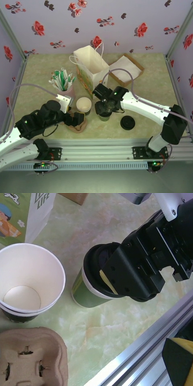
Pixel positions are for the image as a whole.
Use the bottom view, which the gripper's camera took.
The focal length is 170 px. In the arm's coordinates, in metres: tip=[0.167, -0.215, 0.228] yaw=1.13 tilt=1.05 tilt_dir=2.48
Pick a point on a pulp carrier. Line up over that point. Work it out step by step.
Pulp carrier: pixel (31, 355)
Where the gripper would land: (35, 358)
Gap right in the picture ~ -0.006 m
Gap up in the picture ~ 0.004 m
Picture right, in the arm's axes = (cos(yaw), sin(yaw)) = (cos(1.13), sin(1.13)) = (0.427, 0.904)
Picture up, in the arm's axes = (-sin(yaw), cos(yaw)) = (-0.904, 0.427)
Move = gap right * picture right + gap up * picture up = -0.006 * (0.427, 0.904) + 0.004 * (-0.904, 0.427) = (-0.006, -0.004) m
Target = tip + move = (0.167, -0.215) + (-0.006, -0.004) = (0.161, -0.219) m
Distance to move = sqrt((-0.006)**2 + (-0.004)**2) = 0.007 m
Already lined up (within 0.02 m)? 0.007 < 0.02, so yes
